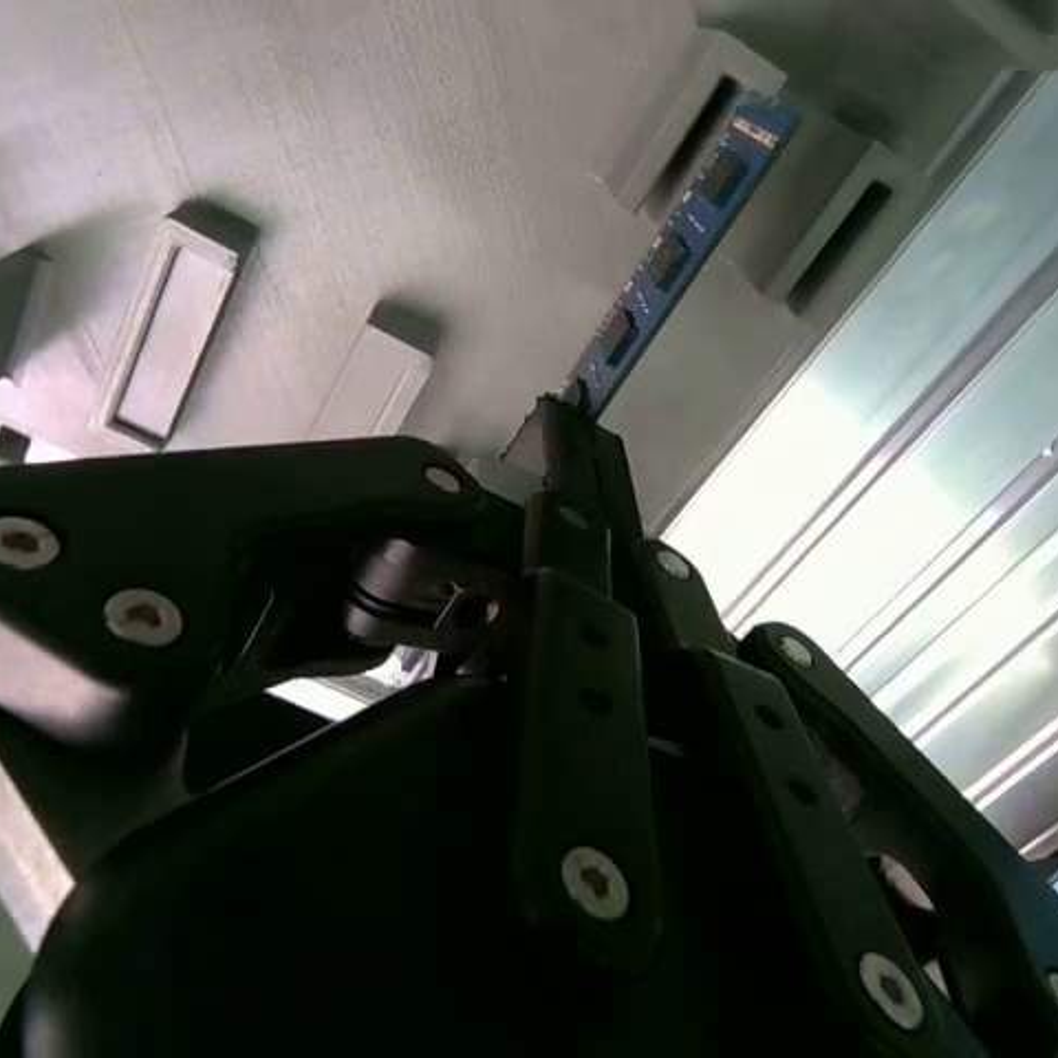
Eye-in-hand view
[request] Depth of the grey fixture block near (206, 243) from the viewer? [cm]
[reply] 18.4 centimeters
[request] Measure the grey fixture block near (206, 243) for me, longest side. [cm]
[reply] 5.8 centimeters
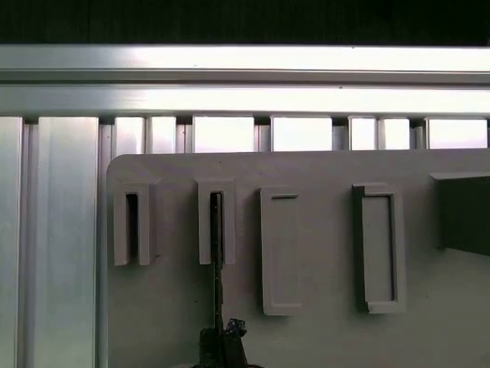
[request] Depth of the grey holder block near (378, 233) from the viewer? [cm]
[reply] 17.0 centimeters
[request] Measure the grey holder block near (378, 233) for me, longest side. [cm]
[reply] 5.9 centimeters
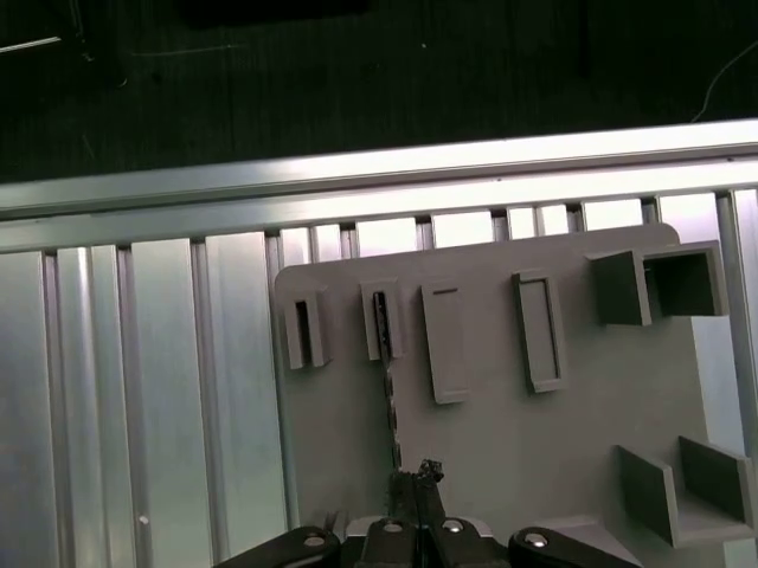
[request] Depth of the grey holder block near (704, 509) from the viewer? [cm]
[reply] 21.1 centimeters
